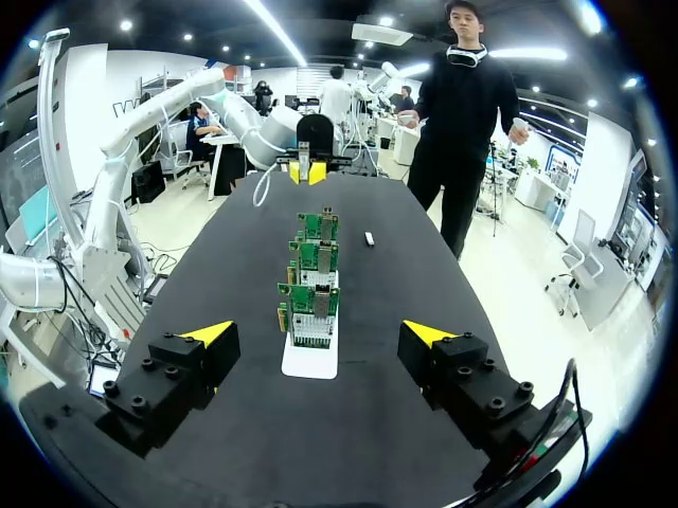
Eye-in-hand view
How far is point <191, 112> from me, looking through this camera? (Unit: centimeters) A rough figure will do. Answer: It's 302 centimeters away.
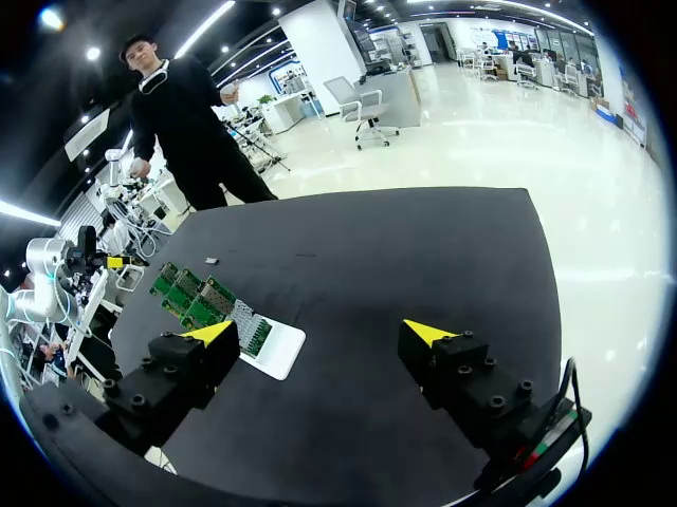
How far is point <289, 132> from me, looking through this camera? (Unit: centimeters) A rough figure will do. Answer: It's 444 centimeters away.
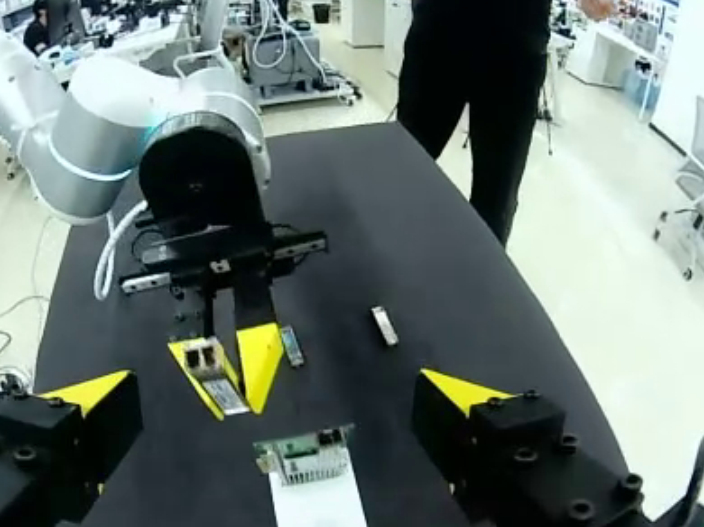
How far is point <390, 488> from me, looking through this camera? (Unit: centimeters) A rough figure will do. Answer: It's 32 centimeters away.
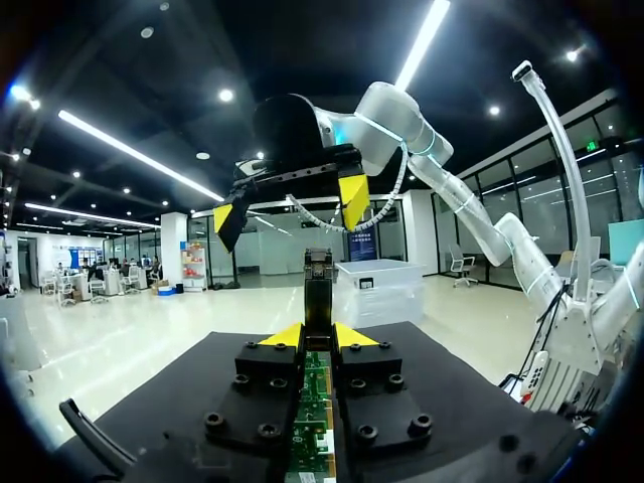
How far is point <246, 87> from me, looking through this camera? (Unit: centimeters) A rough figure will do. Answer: It's 171 centimeters away.
